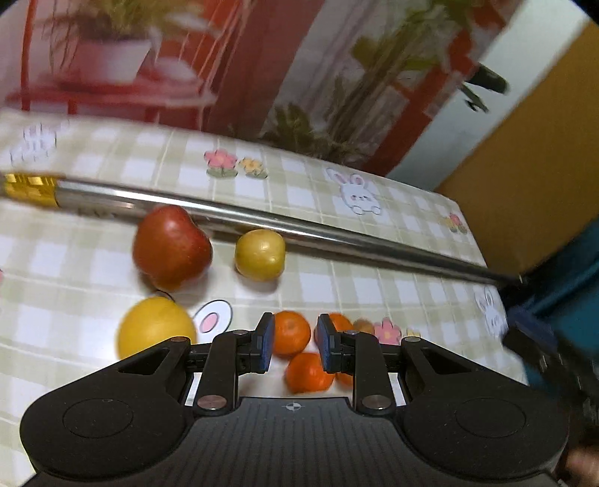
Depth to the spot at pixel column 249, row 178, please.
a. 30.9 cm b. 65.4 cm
a
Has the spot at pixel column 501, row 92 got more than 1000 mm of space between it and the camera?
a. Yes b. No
b
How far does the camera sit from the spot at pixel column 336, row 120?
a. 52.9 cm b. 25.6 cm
a
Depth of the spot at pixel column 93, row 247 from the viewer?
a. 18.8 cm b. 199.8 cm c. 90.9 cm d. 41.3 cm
a
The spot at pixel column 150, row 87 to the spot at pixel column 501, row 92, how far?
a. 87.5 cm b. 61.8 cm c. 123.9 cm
a
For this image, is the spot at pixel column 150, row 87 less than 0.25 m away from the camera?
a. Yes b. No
b
